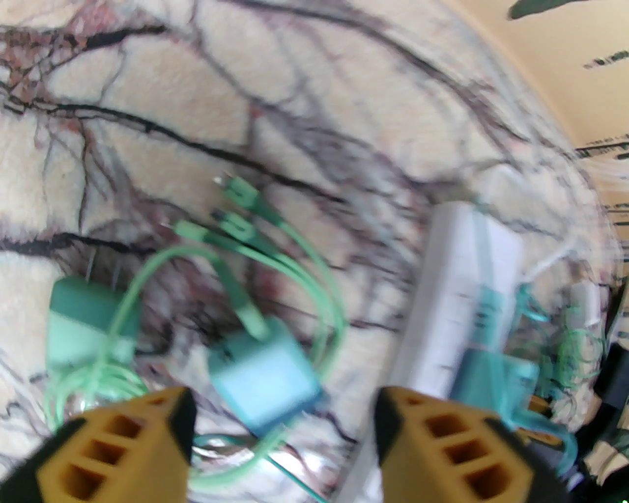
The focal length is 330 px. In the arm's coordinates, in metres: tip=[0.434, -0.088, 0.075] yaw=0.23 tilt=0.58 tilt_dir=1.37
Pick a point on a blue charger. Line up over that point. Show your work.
Blue charger: at (263, 375)
Where the gripper would land: (246, 361)
Error right in the image ≈ 0.007 m
Error up in the image ≈ -0.007 m
Image right, in the arm's axes = (cos(yaw), sin(yaw)) = (cos(0.23), sin(0.23)) = (0.974, 0.228)
Image up, in the arm's axes = (-sin(yaw), cos(yaw)) = (-0.228, 0.974)
Move = error right · image right + error up · image up = 0.007 · (0.974, 0.228) + (-0.007) · (-0.228, 0.974) = (0.008, -0.005) m
New position = tip + move = (0.434, -0.088) + (0.008, -0.005) = (0.442, -0.093) m
Distance to move = √(0.008² + (-0.005)²) = 0.009 m
Lined up before moving (within 0.02 m)? 0.009 < 0.02, so yes
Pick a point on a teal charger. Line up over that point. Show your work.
Teal charger: at (81, 319)
Where the gripper would land: (246, 361)
Error right in the image ≈ -0.068 m
Error up in the image ≈ 0.017 m
Image right, in the arm's axes = (cos(yaw), sin(yaw)) = (cos(0.23), sin(0.23)) = (0.974, 0.228)
Image up, in the arm's axes = (-sin(yaw), cos(yaw)) = (-0.228, 0.974)
Move = error right · image right + error up · image up = -0.068 · (0.974, 0.228) + 0.017 · (-0.228, 0.974) = (-0.070, 0.001) m
New position = tip + move = (0.434, -0.088) + (-0.070, 0.001) = (0.364, -0.087) m
Distance to move = √((-0.070)² + 0.001²) = 0.070 m
Lined up before moving (within 0.02 m)? 0.070 ≥ 0.02, so no
